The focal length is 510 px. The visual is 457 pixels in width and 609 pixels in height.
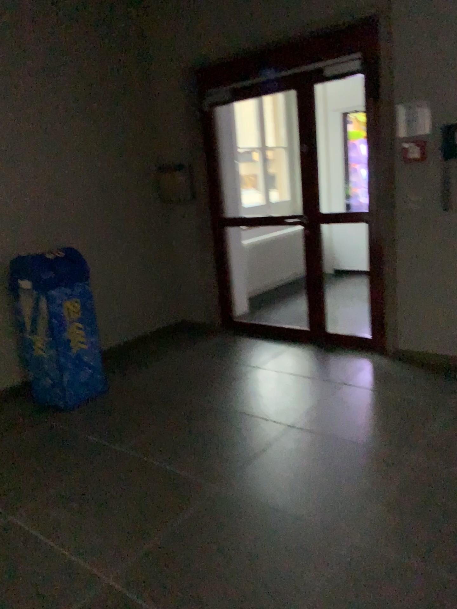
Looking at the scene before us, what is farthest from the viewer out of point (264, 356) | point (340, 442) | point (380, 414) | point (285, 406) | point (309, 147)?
point (264, 356)

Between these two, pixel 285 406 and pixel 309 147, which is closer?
pixel 285 406

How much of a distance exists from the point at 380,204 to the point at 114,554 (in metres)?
2.79

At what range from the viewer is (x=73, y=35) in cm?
401

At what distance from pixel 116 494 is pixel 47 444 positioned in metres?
0.79

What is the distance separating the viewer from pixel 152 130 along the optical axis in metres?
4.65

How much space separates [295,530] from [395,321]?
2.12 m

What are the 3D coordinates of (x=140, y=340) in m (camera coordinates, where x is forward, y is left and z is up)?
(4.88, 0.84, -0.41)

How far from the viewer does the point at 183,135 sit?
4738 mm

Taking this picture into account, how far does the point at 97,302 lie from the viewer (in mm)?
4402

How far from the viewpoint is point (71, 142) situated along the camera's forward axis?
4.07 metres

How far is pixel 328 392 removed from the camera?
11.2 feet

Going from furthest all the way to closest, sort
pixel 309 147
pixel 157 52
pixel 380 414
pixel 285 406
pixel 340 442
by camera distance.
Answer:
pixel 157 52, pixel 309 147, pixel 285 406, pixel 380 414, pixel 340 442

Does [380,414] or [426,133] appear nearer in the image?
[380,414]

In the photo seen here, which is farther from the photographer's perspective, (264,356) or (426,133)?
(264,356)

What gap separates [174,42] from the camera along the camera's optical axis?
14.8 feet

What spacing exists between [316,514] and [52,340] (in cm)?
205

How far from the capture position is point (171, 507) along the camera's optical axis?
235cm

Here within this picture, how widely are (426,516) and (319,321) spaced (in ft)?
7.31

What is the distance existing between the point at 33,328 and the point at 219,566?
2.27 m

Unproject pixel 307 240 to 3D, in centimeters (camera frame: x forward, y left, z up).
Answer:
(412, -65, 47)

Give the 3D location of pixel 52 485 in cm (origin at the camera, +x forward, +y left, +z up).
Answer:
(263, 91, -98)

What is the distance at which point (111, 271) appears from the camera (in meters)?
4.50
